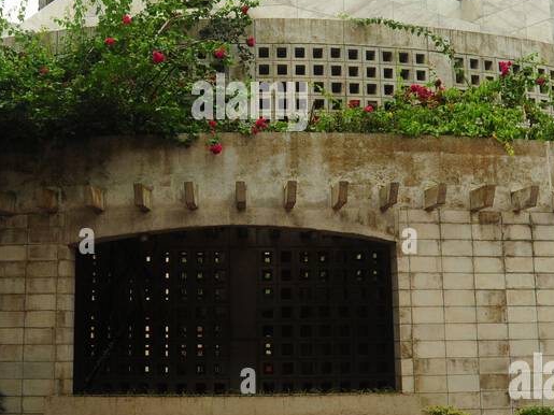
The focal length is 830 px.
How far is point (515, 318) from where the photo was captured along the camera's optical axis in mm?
11141

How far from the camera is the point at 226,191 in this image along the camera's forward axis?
10.8 metres

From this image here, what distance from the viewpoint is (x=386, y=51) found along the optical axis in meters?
14.8

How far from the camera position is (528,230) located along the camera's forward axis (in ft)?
37.4

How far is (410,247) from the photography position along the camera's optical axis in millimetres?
10984

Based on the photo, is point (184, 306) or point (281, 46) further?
point (281, 46)

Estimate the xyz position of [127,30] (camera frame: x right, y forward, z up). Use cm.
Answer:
(-207, 1123, 245)

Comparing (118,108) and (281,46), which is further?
(281,46)

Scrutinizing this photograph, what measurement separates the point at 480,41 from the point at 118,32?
7524mm

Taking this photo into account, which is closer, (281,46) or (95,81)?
(95,81)

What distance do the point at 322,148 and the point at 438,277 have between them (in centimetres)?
227

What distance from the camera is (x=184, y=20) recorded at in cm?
1242

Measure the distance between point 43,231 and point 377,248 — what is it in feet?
14.9

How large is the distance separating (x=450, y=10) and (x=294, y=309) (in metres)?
10.9

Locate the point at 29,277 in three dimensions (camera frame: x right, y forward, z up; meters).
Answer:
(-3.24, 10.80, -0.91)

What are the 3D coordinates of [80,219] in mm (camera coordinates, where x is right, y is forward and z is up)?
(-2596, 10844, -152)

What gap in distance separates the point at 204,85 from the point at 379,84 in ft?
11.6

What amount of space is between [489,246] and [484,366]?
1558 millimetres

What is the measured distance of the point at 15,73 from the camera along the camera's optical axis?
10.8 m

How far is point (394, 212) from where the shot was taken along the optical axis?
36.3ft

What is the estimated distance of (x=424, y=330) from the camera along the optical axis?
1084cm
